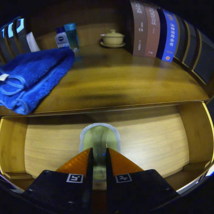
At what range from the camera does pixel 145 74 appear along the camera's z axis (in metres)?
0.171

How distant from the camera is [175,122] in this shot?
0.780ft

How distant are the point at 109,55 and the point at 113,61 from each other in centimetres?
4.3

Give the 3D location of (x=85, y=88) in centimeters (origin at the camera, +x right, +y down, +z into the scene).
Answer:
(-3.4, -3.4, 15.0)

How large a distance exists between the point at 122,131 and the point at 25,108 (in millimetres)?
212

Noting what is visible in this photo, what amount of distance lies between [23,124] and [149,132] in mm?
369

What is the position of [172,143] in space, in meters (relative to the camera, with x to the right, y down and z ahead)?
(0.183, 0.111, 0.203)

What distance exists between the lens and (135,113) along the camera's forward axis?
0.256 metres

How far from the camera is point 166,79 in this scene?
0.165 meters

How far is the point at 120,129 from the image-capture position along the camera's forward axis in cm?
23.3

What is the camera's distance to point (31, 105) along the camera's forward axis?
11.1cm

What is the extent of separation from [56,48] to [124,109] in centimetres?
19.9

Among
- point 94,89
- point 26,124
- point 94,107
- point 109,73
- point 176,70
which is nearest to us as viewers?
point 94,107

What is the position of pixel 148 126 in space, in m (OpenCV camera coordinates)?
(0.110, 0.056, 0.236)

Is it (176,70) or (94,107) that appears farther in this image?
(176,70)

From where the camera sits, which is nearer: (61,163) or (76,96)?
(76,96)

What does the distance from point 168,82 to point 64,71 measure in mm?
209

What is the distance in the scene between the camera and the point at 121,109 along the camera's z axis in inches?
5.13

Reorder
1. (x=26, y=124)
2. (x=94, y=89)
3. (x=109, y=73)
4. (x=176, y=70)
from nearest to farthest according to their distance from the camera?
(x=94, y=89) < (x=109, y=73) < (x=176, y=70) < (x=26, y=124)

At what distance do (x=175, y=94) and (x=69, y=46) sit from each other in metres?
0.358

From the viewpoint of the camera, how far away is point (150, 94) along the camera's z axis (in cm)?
13.9

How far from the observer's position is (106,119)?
0.249 m
